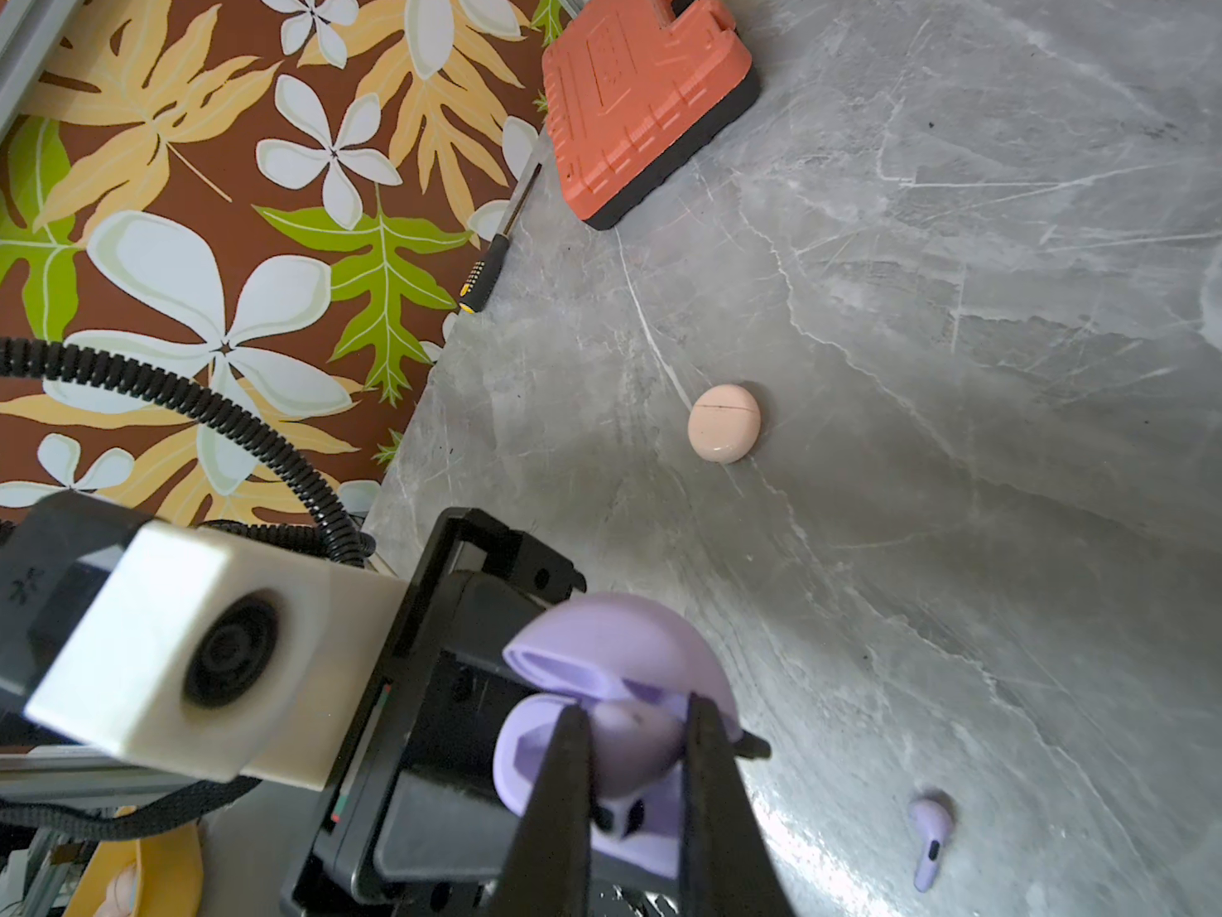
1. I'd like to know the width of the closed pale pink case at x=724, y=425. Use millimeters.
47 millimeters
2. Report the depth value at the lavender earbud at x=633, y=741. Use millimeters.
87 millimeters
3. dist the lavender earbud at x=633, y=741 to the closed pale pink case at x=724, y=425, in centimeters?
27.8 centimeters
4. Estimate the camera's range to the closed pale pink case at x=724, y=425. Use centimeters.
35.4 centimeters
